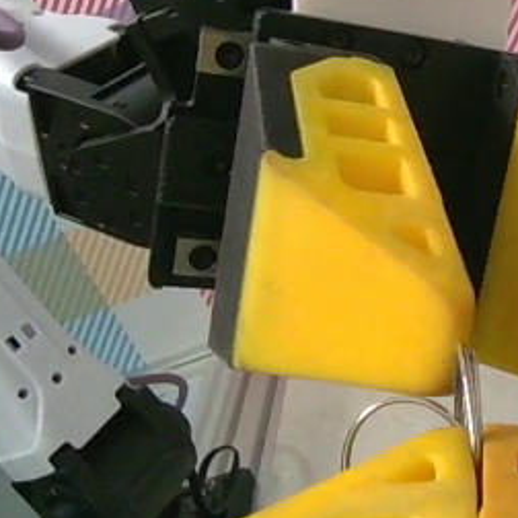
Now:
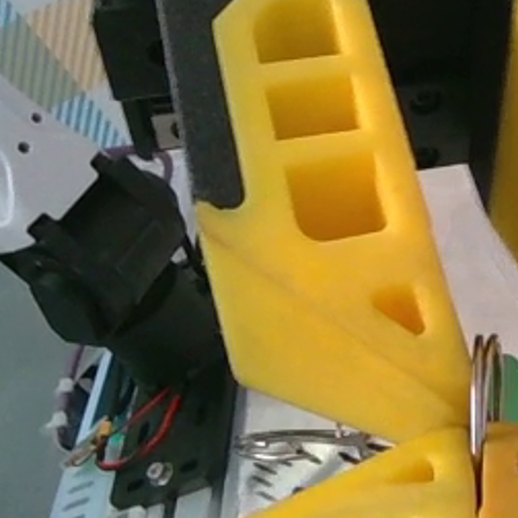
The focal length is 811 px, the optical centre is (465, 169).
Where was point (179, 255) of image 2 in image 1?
[185, 484]
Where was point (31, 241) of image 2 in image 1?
[51, 470]
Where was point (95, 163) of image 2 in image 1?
[119, 393]
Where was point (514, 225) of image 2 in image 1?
moved
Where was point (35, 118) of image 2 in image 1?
[71, 350]
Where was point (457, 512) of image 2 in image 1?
on the gripper
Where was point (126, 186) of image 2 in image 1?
[145, 415]
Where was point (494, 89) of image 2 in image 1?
moved
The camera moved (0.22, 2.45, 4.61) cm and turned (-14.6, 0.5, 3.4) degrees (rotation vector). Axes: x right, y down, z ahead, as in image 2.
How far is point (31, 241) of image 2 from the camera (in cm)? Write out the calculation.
In image 1: (51, 470)
Lens distortion: small
Corrected for the turn = (51, 470) rotated by (14.6, -0.5, -3.4) degrees = (79, 274)
Disparity in x = 79 - 31 = 48 px
Pixels from centre = 79 - 465 = -386 px
Depth = (focal length * move right - pixels from centre * move ahead) / disparity = (811 * 0.22 - (-386) * 4.61) / 48 = (178.42 - (-1779.46)) / 48 = 1957.88 / 48 = 40.8 cm
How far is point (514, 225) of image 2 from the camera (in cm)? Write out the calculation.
In image 1: it moved, so can't triangulate
Estimated depth: about 13.7 cm
